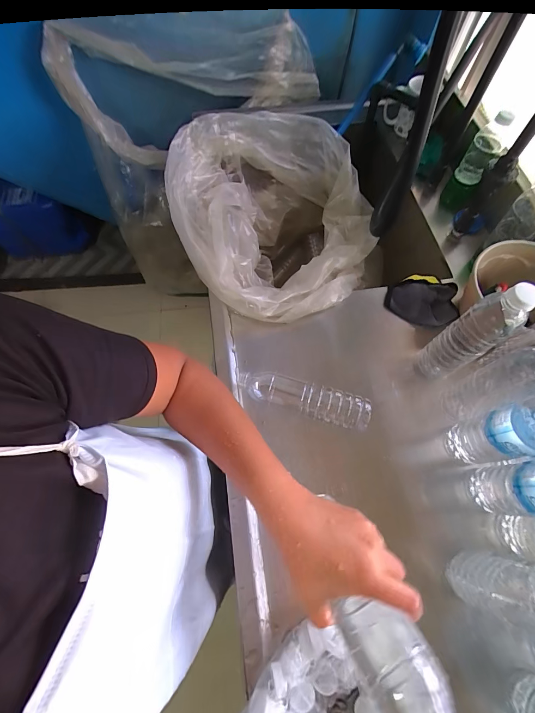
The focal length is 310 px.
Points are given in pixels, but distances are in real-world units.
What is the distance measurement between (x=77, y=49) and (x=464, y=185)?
1.163 m

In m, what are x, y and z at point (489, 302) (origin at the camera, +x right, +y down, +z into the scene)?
(0.281, -0.069, 0.395)

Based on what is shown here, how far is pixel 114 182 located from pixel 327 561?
4.080 ft

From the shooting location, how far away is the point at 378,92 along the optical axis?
0.779 metres

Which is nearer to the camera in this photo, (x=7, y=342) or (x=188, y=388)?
(x=7, y=342)

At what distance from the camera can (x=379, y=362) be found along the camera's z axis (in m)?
0.571

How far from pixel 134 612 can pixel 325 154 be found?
95.0 cm

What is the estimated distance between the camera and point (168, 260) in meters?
1.238

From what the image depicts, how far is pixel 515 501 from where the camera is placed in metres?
0.381

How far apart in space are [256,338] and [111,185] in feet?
2.898

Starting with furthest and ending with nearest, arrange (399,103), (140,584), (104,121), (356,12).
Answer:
1. (104,121)
2. (399,103)
3. (356,12)
4. (140,584)

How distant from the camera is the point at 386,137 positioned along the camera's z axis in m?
0.841

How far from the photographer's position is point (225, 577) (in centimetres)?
52.9

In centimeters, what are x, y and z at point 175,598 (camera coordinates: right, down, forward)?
(-8.5, 22.3, 28.7)

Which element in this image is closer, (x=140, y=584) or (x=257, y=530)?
(x=140, y=584)

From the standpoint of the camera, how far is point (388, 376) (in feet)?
1.835

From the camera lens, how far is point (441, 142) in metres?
0.707

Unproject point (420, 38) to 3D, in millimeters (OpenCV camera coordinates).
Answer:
(345, -719, 705)

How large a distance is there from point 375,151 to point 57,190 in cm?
115.1

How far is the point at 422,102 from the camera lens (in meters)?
0.404

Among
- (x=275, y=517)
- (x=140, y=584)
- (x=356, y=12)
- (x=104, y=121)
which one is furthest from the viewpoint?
(x=104, y=121)

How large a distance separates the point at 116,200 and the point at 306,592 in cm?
126.5

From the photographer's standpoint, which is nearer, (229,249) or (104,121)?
(229,249)
